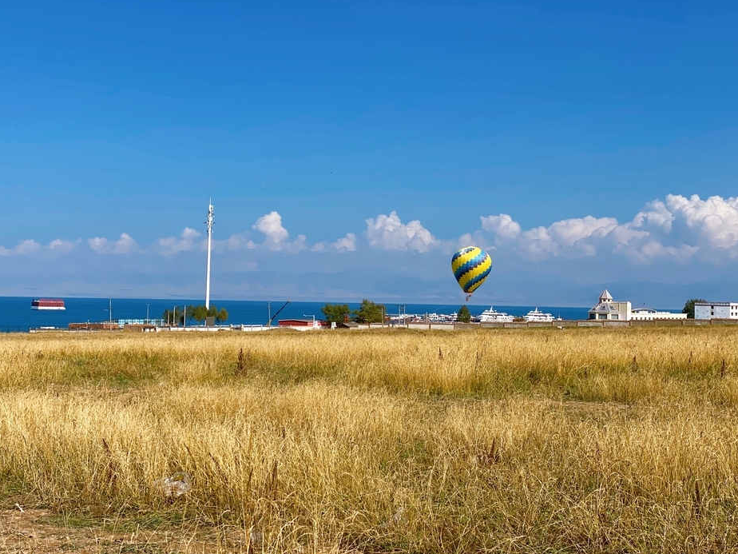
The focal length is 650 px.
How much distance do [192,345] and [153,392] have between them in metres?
9.16

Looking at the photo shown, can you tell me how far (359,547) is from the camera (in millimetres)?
4821

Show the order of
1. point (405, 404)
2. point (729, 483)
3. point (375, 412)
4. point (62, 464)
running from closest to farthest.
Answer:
point (729, 483)
point (62, 464)
point (375, 412)
point (405, 404)

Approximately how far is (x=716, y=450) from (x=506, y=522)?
8.95ft

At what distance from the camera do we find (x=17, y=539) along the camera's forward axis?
5.02m

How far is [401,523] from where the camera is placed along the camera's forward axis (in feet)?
16.7

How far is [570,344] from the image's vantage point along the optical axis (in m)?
19.4

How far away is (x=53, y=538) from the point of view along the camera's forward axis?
16.6ft

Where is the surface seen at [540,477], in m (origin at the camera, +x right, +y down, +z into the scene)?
(1.59, 1.87, 6.02)

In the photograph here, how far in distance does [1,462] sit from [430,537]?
483 centimetres

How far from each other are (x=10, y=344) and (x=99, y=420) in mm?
19390

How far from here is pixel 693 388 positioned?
12103mm

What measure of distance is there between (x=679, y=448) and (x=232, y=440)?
4.42 m

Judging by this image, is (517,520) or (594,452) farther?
(594,452)

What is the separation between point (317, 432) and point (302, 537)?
263 cm

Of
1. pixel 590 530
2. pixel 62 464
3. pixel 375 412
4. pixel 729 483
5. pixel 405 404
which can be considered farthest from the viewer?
pixel 405 404

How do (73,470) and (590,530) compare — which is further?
(73,470)

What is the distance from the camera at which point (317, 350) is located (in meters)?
18.8

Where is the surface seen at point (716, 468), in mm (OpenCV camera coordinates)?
(3284, 1816, 6093)

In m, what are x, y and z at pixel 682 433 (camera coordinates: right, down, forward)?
(3.35, 1.67, 6.88)

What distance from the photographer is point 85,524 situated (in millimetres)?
5421

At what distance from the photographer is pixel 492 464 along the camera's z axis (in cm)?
653

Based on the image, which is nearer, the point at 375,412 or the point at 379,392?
the point at 375,412
